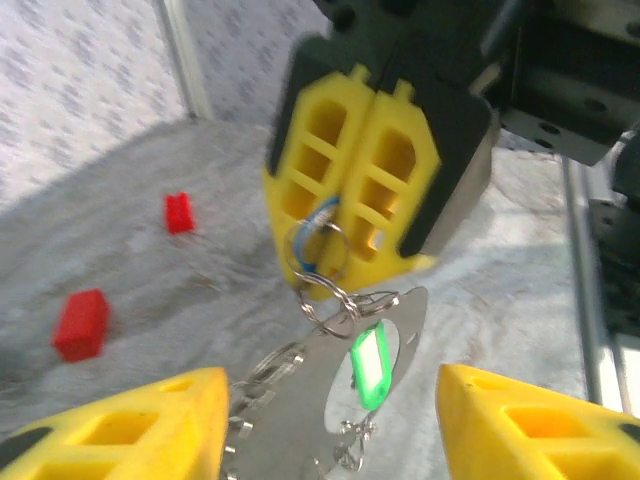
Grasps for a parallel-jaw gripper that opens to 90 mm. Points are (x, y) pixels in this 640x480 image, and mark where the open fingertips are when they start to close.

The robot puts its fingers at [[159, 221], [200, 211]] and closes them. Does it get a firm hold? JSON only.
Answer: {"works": true}

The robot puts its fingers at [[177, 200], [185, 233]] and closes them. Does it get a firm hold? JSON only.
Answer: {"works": true}

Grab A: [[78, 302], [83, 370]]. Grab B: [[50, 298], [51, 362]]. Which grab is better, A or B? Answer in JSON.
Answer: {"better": "A", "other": "finger_hits_object"}

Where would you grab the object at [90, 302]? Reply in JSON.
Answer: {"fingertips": [[56, 371], [121, 297]]}

